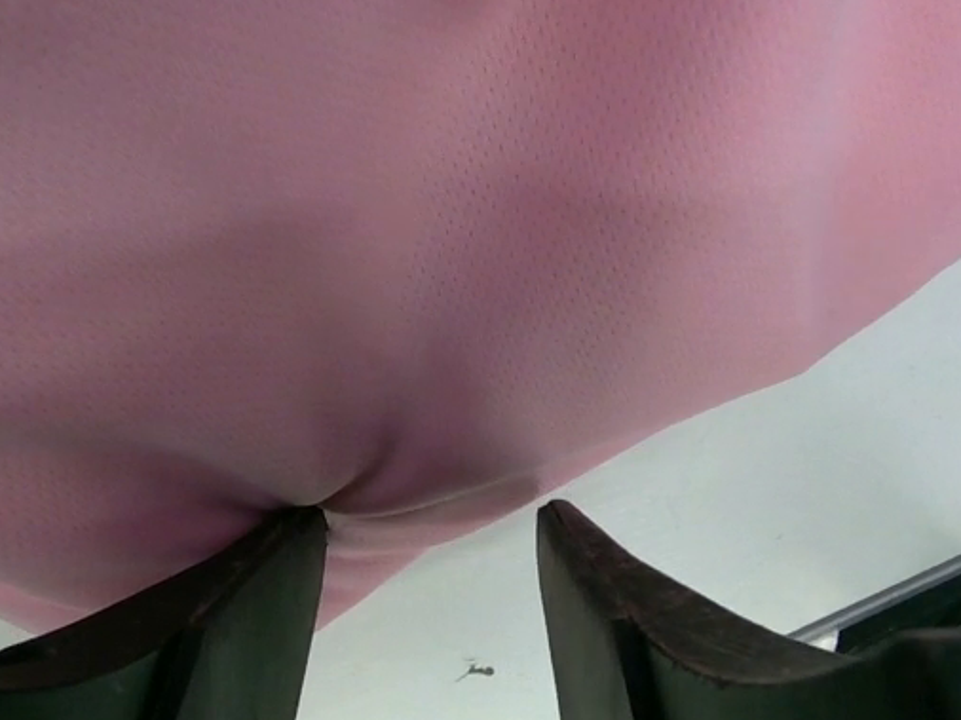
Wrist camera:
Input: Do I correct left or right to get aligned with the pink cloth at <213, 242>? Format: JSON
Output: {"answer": "left"}
